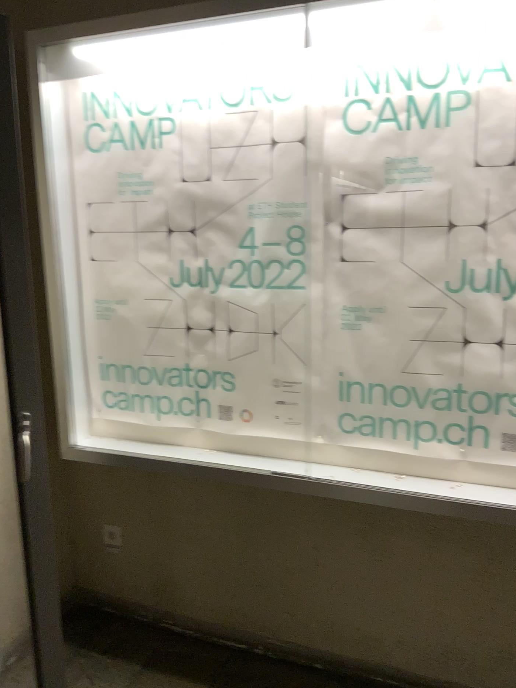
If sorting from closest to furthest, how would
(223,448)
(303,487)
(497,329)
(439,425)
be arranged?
(497,329) < (439,425) < (303,487) < (223,448)

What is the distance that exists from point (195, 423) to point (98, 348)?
471 mm

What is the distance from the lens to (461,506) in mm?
1828

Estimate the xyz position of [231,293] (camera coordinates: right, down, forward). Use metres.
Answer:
(-0.09, -0.17, 2.00)

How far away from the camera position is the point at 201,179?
197 cm

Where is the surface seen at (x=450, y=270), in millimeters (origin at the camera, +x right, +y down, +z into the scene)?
(562, -213, 1722)

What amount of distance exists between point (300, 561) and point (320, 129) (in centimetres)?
147

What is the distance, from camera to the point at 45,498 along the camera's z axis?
1701mm

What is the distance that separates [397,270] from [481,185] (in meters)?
0.33

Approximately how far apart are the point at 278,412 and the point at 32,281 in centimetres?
89

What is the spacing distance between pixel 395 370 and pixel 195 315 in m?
0.70

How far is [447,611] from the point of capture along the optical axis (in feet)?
6.41

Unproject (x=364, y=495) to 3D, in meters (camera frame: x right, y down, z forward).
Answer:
(0.34, 0.48, 1.89)

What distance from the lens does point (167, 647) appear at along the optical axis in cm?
229

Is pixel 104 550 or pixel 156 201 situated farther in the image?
pixel 104 550

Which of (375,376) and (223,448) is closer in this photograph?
(375,376)

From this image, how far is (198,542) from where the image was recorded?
228 centimetres

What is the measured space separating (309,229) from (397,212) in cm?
28

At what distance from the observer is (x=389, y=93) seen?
5.60 ft

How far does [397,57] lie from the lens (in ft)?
5.50

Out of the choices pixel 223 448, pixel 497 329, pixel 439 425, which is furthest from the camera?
pixel 223 448

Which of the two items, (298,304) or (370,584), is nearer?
(298,304)

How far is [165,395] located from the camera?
7.12ft
